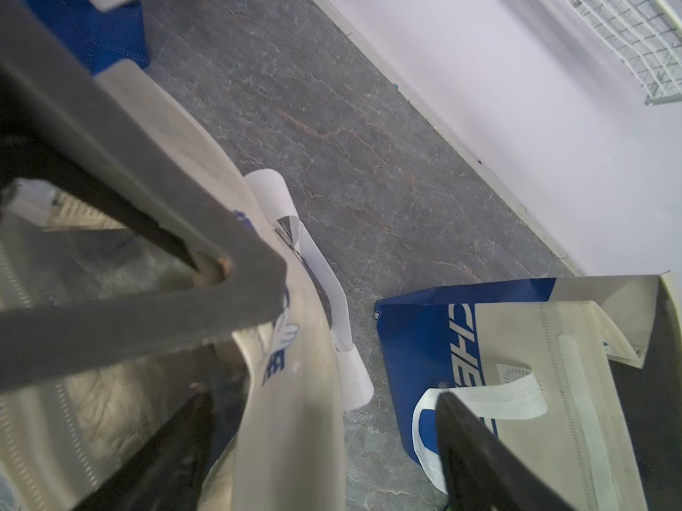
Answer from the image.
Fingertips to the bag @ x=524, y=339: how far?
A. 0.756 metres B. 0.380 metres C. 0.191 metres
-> C. 0.191 metres
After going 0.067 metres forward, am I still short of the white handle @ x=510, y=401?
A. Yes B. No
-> A. Yes
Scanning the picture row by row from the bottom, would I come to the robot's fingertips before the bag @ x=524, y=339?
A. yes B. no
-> A. yes
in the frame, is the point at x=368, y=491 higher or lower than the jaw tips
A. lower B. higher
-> A. lower
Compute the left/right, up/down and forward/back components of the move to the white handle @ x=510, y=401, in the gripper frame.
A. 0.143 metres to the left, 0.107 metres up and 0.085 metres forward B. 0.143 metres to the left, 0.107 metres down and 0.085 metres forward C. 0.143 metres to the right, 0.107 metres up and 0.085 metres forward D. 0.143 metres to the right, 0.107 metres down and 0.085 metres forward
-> D. 0.143 metres to the right, 0.107 metres down and 0.085 metres forward
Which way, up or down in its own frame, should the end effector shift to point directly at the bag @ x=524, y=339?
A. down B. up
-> A. down
